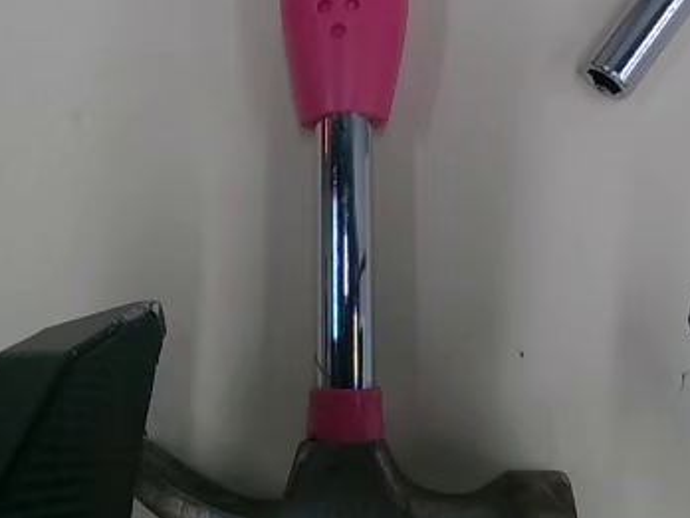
What's the distance between the surface at (324, 118) and the surface at (528, 352), in centimeters?
5.1
What's the distance between the surface at (631, 34) and the surface at (425, 36), in centimeters?
3.5
What's the distance between the surface at (530, 389) and the surface at (685, 12), in centimeters?
6.9
Let me know the depth of the surface at (631, 34). (in centimeters)
13.1
How far does the surface at (530, 389) lie from the point of view of this shot, in centimeters?
12.7
From where this photo was taken, how far away is the surface at (685, 12), in centimeters?
13.1
